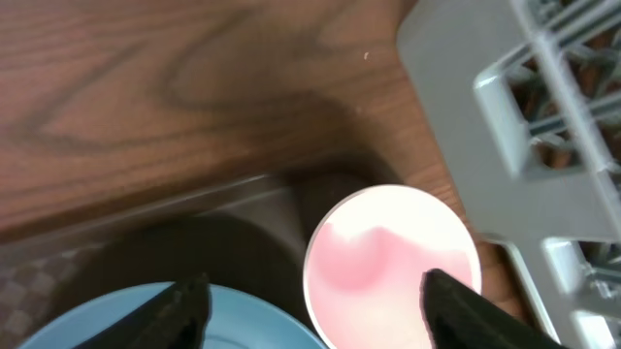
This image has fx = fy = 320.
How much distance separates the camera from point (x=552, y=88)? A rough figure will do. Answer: About 14 cm.
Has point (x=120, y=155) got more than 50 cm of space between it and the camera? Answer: no
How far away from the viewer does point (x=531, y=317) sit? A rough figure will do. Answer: Around 23 cm.
